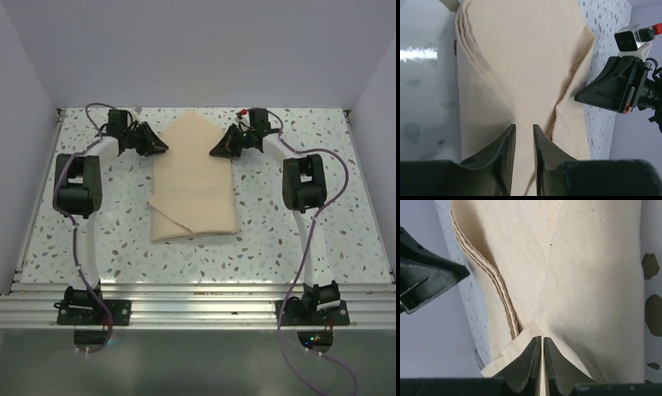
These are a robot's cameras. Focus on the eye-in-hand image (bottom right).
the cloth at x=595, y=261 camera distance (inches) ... 4
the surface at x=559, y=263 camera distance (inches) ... 5
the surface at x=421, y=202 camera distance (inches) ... 24
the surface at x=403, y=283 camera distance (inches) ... 11
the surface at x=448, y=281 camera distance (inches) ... 10
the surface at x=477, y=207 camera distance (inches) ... 9
